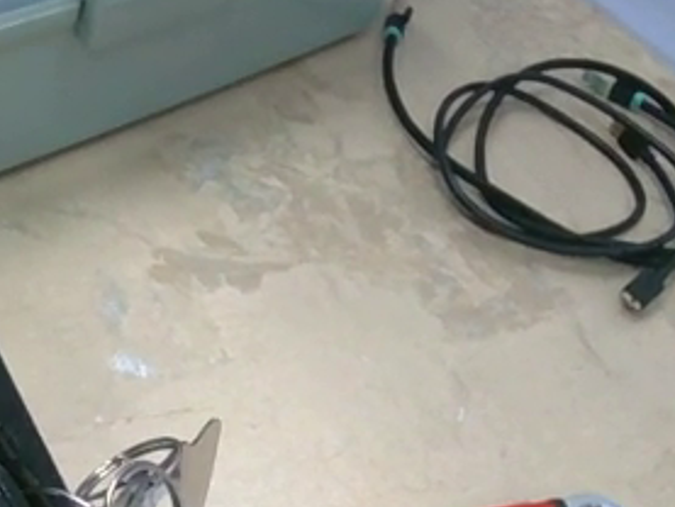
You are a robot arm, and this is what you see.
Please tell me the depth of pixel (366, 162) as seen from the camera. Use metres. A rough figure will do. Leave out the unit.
0.63
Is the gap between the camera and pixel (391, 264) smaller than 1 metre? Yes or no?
Yes.
